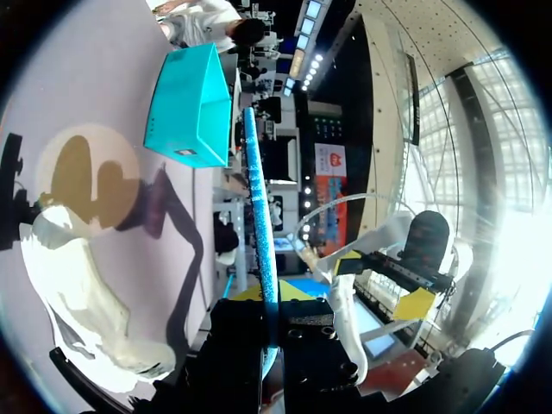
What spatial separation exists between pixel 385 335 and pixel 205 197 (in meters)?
2.43

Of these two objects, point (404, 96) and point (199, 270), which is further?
point (404, 96)

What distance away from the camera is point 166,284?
0.41m

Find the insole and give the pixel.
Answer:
(258, 216)

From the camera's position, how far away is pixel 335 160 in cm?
611.3

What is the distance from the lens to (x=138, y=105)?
0.26 metres

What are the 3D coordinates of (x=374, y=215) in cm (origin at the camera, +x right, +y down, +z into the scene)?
(327.1, 12.7, 531.8)

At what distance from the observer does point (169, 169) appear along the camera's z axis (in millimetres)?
466

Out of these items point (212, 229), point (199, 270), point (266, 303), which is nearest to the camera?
point (266, 303)

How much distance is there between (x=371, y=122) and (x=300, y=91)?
2.85m

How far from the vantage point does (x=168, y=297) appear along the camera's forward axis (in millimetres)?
413

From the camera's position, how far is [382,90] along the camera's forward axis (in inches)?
168.33

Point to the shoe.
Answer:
(77,284)

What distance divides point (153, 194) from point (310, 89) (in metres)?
7.21

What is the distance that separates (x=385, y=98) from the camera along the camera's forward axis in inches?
170.00

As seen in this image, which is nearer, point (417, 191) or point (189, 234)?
point (189, 234)

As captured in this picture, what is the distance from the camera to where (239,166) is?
2.58 m

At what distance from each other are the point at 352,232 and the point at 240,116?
5.62 m

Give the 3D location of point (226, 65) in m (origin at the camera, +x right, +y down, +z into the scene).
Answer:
(-0.470, -1.436, 1.323)
